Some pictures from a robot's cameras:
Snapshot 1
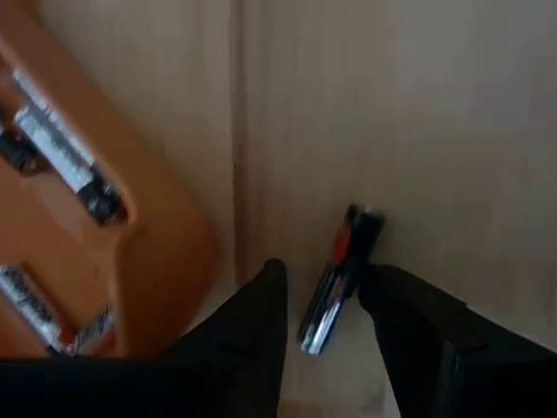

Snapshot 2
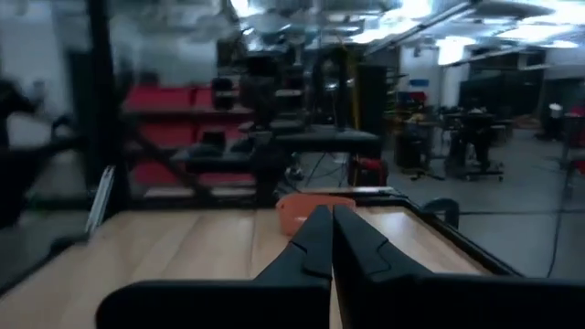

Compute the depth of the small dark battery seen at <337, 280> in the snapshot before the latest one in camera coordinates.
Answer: Approx. 0.108m.
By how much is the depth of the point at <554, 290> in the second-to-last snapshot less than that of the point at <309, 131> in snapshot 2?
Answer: 1.113m.
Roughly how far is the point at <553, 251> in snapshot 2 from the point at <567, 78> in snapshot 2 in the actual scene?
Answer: Approx. 3.374m.
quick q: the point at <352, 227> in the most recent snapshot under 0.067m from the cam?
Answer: No.
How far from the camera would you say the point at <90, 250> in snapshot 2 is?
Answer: Approx. 0.528m.
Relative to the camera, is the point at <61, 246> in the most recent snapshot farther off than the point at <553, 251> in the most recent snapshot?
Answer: No.
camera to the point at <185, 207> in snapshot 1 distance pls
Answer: Approx. 0.112m.
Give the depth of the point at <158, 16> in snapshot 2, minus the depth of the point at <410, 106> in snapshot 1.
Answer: 3.653m.
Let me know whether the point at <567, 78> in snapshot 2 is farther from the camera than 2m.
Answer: Yes.
